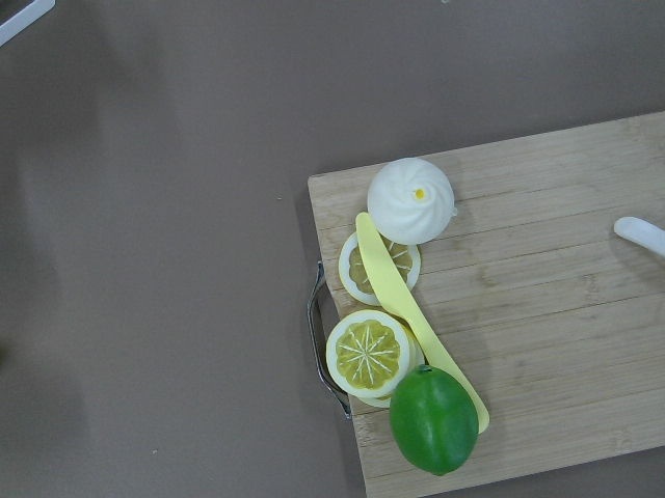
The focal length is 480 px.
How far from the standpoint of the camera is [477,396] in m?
0.34

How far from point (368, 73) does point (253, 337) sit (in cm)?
22.0

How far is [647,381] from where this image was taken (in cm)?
34.8

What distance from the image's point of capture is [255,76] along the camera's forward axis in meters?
0.37

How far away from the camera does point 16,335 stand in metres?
0.36

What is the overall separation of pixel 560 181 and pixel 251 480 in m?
0.32

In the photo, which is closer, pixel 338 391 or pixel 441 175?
pixel 441 175

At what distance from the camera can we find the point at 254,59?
0.37 metres

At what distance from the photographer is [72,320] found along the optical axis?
35.8 centimetres

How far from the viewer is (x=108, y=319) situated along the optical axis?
358mm

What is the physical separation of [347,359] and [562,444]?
0.550 feet

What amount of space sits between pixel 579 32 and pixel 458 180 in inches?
6.18

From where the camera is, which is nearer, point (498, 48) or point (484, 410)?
point (484, 410)

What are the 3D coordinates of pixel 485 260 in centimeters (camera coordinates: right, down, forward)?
(11.1, 0.7, 35.2)

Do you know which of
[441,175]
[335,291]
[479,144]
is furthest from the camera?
[479,144]

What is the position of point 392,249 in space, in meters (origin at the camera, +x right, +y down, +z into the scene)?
(0.042, -0.002, 0.345)

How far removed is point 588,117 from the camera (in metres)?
0.37

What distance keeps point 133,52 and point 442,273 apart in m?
0.29

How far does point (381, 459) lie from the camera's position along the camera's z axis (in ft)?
1.12

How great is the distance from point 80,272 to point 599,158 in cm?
39.5

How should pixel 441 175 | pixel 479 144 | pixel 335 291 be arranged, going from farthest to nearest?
pixel 479 144 > pixel 335 291 > pixel 441 175

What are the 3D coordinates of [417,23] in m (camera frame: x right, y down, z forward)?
(0.065, -0.178, 0.376)

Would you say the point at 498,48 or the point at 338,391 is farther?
the point at 498,48
